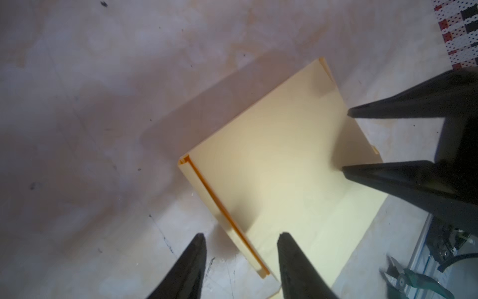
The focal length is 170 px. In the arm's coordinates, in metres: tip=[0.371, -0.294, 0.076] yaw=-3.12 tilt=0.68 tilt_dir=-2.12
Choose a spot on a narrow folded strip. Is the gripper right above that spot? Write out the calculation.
Narrow folded strip: at (209, 199)
Spot straight below the gripper: (231, 231)
Gap right in the picture ≈ -0.014 m
Gap up in the picture ≈ 0.019 m
Picture right, in the arm's axes = (cos(yaw), sin(yaw)) = (cos(-3.12), sin(-3.12)) = (-1.000, -0.022)
Picture up, in the arm's axes = (-sin(yaw), cos(yaw)) = (0.022, -1.000)
Move = gap right × picture right + gap up × picture up = -0.014 × (-1.000, -0.022) + 0.019 × (0.022, -1.000) = (0.014, -0.019) m
Target = tip + move = (0.371, -0.294) + (0.014, -0.019) = (0.385, -0.313) m
Distance to move = √(0.014² + (-0.019)²) = 0.024 m
Lined up (within 0.02 m)? 0.024 ≥ 0.02, so no
